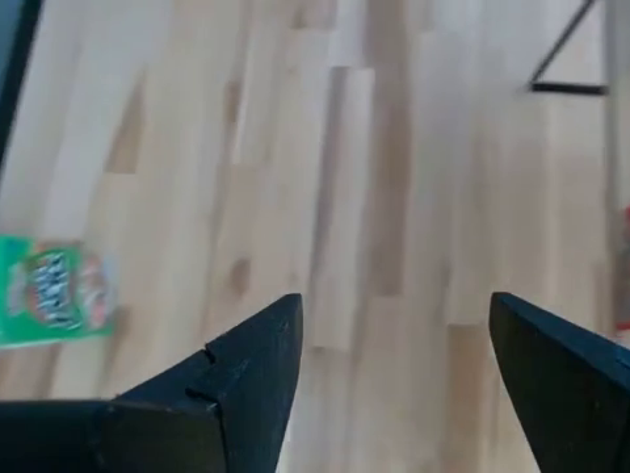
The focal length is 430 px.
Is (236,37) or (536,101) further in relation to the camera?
(236,37)

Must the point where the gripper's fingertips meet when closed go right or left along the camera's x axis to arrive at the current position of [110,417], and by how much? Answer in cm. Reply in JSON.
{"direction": "left", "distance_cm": 4.1}

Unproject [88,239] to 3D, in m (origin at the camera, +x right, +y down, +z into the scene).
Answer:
(-0.217, 0.003, 0.436)

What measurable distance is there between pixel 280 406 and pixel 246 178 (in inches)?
14.04

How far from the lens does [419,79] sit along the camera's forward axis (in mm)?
425

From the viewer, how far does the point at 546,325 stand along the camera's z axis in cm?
7.9

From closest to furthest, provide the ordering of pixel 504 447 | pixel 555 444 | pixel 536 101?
pixel 555 444
pixel 504 447
pixel 536 101

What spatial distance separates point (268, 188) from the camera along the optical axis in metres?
0.423

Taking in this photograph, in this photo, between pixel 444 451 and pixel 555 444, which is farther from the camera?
pixel 444 451

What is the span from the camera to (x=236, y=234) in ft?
1.373

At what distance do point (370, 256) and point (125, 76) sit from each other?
0.317m

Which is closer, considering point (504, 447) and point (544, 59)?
point (504, 447)

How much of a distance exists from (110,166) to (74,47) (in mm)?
143

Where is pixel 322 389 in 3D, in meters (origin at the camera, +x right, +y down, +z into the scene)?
(0.007, 0.137, 0.382)

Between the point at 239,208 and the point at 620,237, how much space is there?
317 millimetres

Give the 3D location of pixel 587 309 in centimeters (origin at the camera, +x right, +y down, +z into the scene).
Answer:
(24.9, 6.7, 36.4)

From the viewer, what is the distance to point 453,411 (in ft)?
1.195

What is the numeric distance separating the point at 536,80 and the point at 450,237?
18.4 centimetres

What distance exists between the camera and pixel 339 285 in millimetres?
397

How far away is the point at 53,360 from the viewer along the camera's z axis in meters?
0.418

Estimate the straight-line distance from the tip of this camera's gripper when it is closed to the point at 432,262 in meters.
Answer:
0.296

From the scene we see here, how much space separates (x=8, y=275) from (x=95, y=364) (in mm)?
135

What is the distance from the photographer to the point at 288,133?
0.431 m

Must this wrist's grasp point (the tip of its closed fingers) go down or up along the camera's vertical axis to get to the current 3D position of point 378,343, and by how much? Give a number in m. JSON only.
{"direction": "down", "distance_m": 0.078}

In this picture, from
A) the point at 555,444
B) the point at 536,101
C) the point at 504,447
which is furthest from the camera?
the point at 536,101

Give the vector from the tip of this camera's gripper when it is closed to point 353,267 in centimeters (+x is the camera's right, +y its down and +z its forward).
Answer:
(1.5, 1.0, 29.1)

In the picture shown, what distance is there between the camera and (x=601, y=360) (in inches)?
2.48
